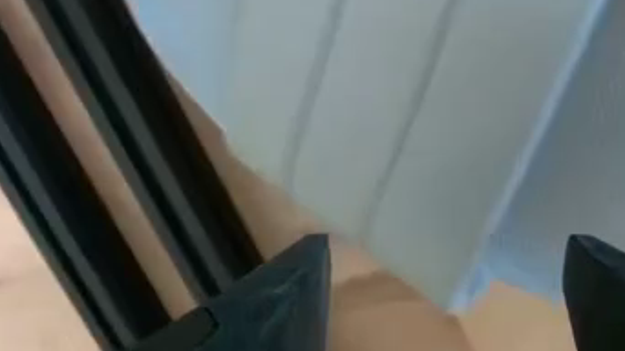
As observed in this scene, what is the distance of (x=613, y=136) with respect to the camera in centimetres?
13.8

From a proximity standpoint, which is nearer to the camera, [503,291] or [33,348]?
[503,291]

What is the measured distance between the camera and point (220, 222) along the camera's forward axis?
0.686ft

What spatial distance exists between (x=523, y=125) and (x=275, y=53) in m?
0.059

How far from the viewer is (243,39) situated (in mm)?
142

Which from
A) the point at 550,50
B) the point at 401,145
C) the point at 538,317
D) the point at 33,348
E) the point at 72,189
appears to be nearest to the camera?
the point at 550,50

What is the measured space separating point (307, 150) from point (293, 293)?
6.2 centimetres

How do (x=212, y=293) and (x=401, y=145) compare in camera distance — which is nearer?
(x=401, y=145)

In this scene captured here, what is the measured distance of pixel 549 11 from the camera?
0.106 metres

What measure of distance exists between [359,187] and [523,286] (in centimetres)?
6.0

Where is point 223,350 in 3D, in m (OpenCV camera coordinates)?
(-0.009, 0.019, 0.066)

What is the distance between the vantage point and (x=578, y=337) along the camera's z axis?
0.089m

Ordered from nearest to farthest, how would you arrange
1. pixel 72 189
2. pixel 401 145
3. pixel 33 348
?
1. pixel 401 145
2. pixel 72 189
3. pixel 33 348

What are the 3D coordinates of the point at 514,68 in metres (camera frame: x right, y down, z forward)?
(0.040, -0.021, 0.112)

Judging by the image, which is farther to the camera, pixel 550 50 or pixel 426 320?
pixel 426 320

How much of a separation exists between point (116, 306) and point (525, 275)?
0.146 metres

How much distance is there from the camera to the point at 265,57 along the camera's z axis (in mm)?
140

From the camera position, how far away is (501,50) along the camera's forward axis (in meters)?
0.112

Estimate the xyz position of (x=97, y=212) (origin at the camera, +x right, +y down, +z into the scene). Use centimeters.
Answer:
(-7.7, 1.3, 22.4)

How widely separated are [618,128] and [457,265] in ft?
0.173

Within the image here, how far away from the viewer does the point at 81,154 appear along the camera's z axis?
22.1 cm

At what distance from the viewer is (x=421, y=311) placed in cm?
20.6
